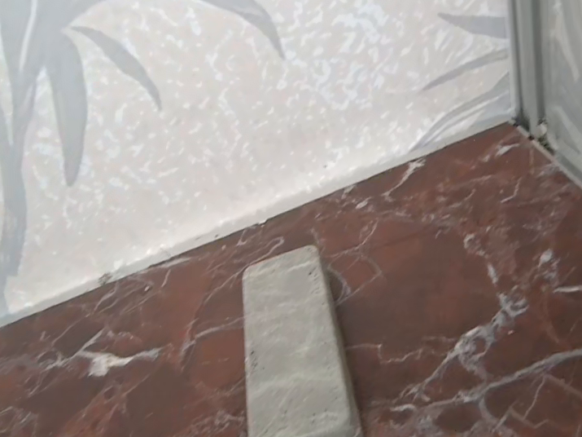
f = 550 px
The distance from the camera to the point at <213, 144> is 22.1 inches.
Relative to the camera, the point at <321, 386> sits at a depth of 14.0 inches.
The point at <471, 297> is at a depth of 16.1 inches.
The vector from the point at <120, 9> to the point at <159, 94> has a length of 3.0 inches.
